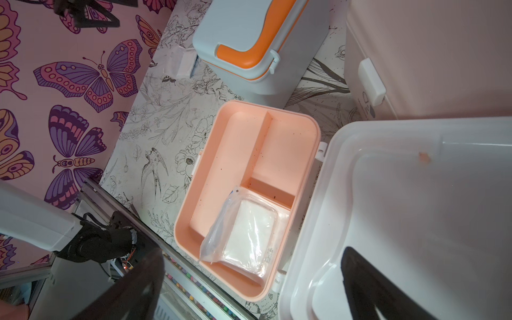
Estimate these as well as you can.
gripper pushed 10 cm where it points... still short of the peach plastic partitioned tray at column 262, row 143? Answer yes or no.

yes

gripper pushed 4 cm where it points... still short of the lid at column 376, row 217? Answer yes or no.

yes

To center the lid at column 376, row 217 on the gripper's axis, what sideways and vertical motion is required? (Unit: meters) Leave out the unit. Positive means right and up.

(0.118, -0.037)

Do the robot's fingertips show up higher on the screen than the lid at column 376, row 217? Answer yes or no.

no

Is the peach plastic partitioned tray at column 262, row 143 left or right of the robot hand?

right

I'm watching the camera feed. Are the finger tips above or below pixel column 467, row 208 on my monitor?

below

